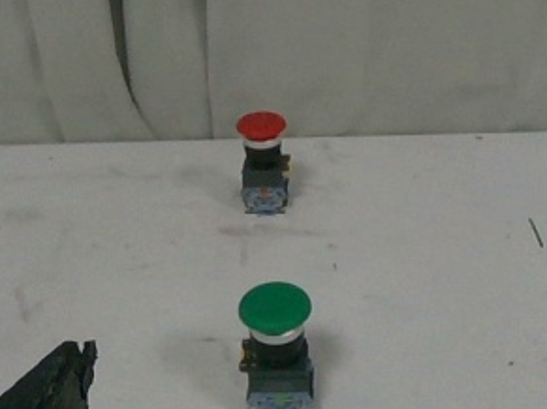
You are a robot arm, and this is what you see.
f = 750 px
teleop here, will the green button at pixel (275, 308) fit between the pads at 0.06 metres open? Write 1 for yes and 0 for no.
1
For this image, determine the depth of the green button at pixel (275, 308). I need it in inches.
15.1 inches
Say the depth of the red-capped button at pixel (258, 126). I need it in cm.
56.7 centimetres
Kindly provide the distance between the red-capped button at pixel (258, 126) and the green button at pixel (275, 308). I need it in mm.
213 millimetres
